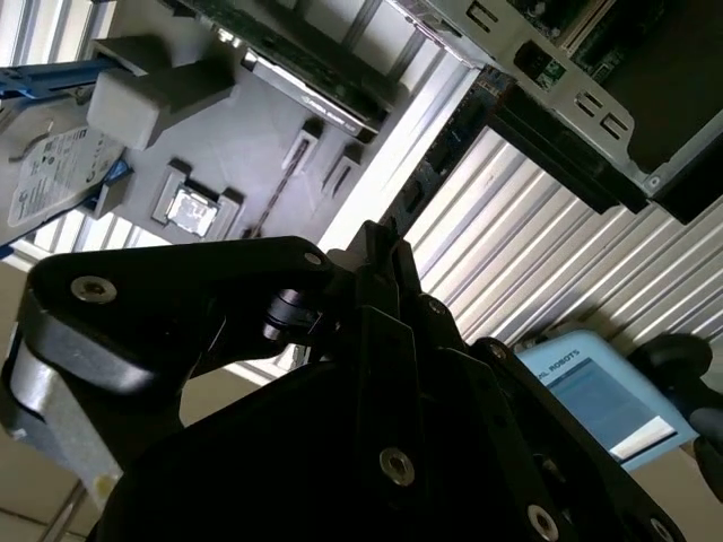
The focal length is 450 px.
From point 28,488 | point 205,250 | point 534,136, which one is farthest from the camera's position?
point 28,488

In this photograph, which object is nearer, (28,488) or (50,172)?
(50,172)

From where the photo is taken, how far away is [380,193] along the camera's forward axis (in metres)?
0.373

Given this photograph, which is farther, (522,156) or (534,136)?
(522,156)

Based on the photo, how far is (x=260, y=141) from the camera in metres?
0.347

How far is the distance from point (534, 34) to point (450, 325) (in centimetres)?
11.8

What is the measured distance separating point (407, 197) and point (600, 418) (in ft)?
1.357

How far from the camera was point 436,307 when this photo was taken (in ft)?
0.401

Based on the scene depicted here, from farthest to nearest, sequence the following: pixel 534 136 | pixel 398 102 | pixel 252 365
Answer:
pixel 252 365 > pixel 398 102 > pixel 534 136

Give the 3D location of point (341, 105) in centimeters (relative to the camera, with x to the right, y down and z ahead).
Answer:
(-1.1, -9.8, 26.4)

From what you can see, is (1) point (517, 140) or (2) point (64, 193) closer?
(1) point (517, 140)

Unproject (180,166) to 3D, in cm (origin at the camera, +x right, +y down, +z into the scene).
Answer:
(-14.5, -8.4, 35.9)

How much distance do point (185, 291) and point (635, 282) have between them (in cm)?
43.2

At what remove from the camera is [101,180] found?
337mm

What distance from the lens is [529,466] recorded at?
0.072 m

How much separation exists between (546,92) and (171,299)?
15.9cm

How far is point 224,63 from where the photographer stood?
1.050 ft

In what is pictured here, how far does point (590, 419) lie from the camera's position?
17.86 inches

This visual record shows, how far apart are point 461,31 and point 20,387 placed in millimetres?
167

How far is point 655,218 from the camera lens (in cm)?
37.5

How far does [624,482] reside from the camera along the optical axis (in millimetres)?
85

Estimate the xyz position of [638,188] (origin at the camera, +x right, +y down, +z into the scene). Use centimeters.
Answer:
(12.6, -3.7, 20.0)

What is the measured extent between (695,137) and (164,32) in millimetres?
325
